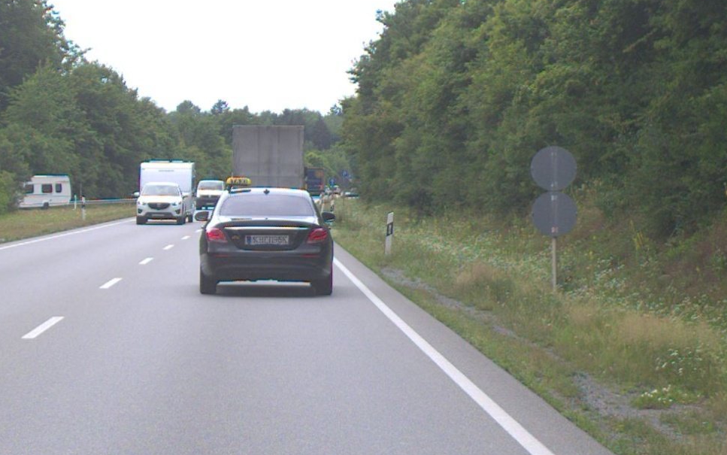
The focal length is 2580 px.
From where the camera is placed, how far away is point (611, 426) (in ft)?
53.3

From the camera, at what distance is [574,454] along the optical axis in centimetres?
1454

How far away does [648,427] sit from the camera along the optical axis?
52.8 ft

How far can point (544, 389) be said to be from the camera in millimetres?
19176

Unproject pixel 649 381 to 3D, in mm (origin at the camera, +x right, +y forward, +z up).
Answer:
(2236, 20220, -1193)

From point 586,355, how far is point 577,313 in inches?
198

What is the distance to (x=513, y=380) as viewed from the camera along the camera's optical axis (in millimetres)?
19799

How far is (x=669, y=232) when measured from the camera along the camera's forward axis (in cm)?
4655

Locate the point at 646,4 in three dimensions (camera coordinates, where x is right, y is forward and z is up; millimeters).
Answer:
(4799, 43908, 3759)

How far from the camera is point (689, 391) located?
19.1 m

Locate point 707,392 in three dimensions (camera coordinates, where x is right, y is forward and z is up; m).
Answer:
(2.57, 19.43, -1.22)

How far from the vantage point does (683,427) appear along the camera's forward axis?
1687cm

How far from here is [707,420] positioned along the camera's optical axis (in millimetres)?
16750
